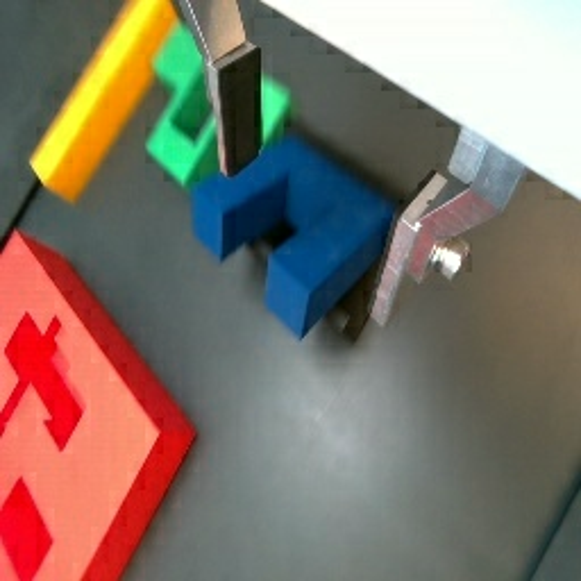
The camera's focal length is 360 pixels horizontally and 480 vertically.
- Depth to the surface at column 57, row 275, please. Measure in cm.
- 33.2 centimetres
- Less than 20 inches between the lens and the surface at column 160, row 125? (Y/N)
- Y
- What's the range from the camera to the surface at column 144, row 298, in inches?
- 13.5 inches
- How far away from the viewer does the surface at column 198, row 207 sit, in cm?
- 23.5 centimetres
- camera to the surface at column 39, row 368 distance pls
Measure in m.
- 0.330 metres
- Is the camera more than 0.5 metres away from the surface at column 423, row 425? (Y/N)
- N
